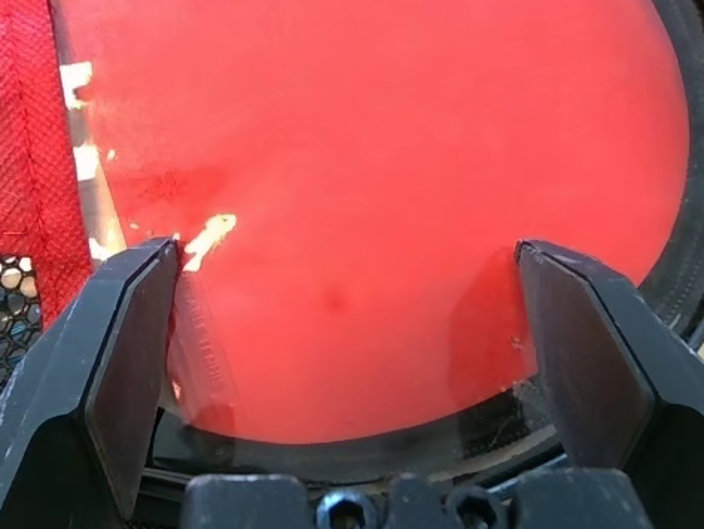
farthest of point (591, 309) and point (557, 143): point (557, 143)
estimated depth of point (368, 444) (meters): 0.12
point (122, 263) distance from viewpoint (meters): 0.10
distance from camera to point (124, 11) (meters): 0.13
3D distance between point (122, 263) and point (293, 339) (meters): 0.04
